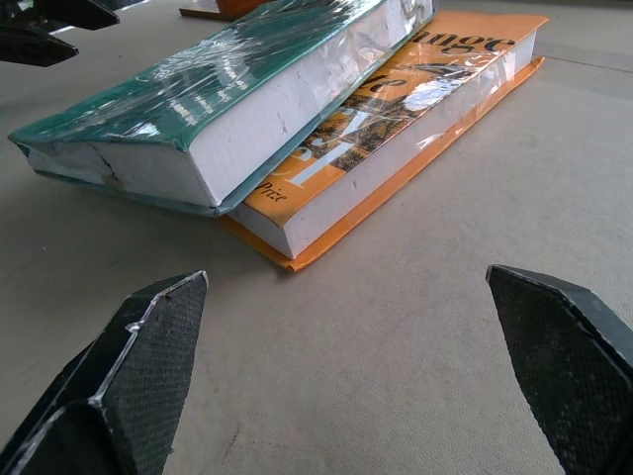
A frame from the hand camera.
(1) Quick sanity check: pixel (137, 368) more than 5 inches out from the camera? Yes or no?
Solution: no
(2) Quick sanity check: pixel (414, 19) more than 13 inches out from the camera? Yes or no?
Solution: no
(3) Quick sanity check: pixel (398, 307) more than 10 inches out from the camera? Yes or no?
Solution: no
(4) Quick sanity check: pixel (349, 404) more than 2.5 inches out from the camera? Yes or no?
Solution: yes
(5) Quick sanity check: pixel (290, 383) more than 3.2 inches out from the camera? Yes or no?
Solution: yes
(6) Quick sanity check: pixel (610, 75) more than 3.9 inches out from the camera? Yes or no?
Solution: yes
